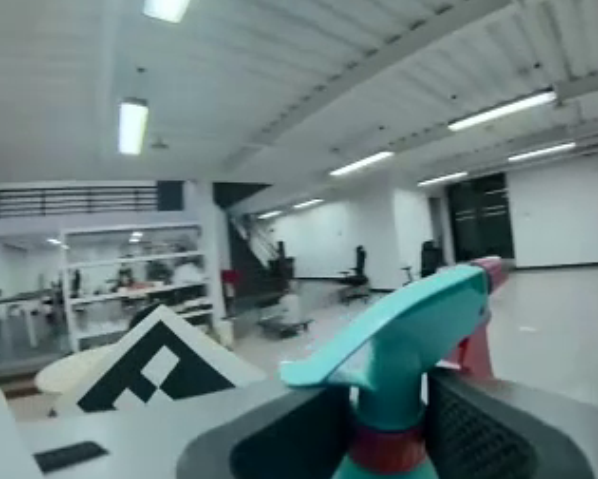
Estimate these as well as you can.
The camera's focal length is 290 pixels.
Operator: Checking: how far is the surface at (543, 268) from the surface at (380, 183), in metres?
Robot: 3.53
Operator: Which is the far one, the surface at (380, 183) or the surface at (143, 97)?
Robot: surface at (380, 183)
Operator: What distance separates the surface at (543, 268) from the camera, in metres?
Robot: 4.00
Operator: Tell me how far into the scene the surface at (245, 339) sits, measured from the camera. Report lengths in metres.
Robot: 4.42
